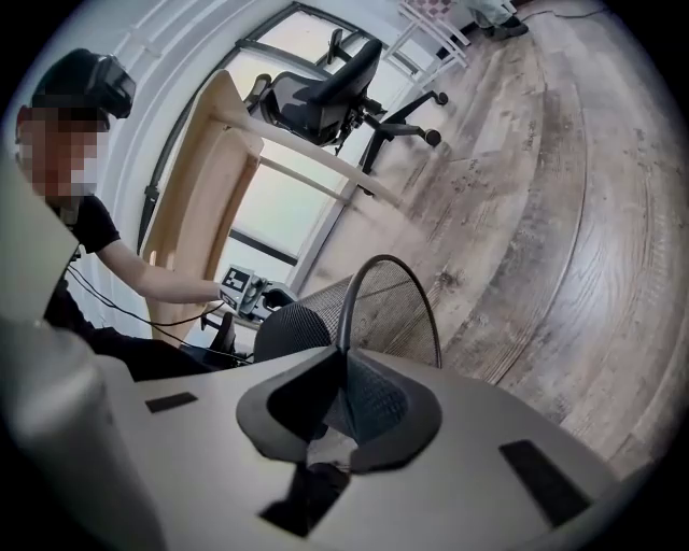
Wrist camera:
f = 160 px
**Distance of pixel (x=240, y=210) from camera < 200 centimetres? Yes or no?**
Yes

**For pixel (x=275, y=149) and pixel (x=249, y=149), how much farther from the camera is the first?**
About 47.7 centimetres

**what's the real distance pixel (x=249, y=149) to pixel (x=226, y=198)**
About 32.3 centimetres

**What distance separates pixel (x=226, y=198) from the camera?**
About 81.1 centimetres

